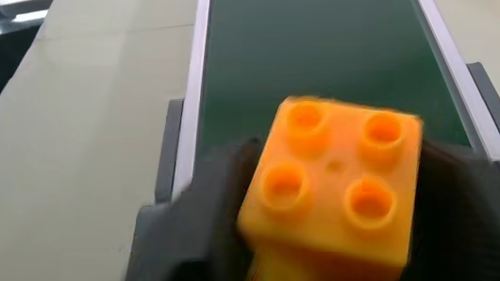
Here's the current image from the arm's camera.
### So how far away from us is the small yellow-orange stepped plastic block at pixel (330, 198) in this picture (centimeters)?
7.3 cm.

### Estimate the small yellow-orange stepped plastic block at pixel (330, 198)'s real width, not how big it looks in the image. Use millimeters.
33 mm.

